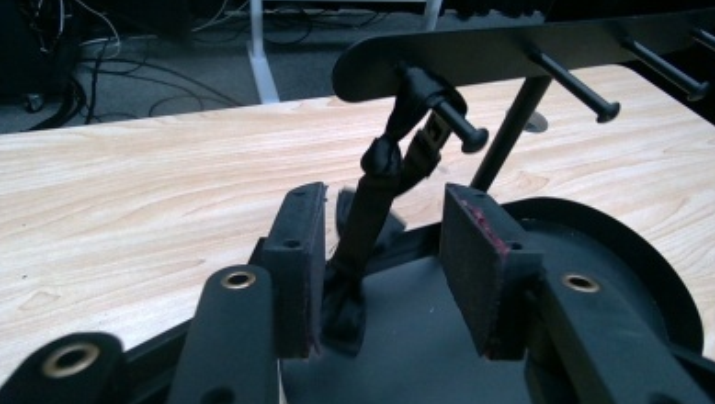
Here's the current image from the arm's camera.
camera-to-surface at column 434, row 373 minus camera-to-peg at column 460, row 129? No need to be exact. Tell me briefly.
Answer:
About 0.14m further away.
camera-to-surface at column 138, row 131 minus camera-to-black strap at column 388, row 182? No need to be exact. Tell me briefly.
Answer:
About 0.21m further away.
camera-to-tray at column 636, row 250 minus camera-to-rack at column 543, row 44? No need to be exact. Tell me briefly.
Answer:
About 0.16m further away.
camera-to-surface at column 109, row 70 minus camera-to-surface at column 63, row 169? No need to be exact. Tell me briefly.
Answer:
About 1.10m further away.
camera-to-surface at column 317, row 46 minus camera-to-surface at column 271, row 118? No need to be exact. Tell me briefly.
Answer:
About 1.34m further away.
Judging from the image, how far is the peg at column 460, row 129 from the surface at column 138, row 131? No need to be exact. Tell me briefly.
Answer:
They're about 0.34m apart.
Give me the direct distance from the black strap at column 388, row 182 to the tray at column 636, row 250. No need to be exact. Tell me briefly.
Answer:
About 0.28m, straight-line.
Range to the surface at column 655, row 155? No need to be exact. Tell me briefly.
Answer:
It's about 0.45m away.
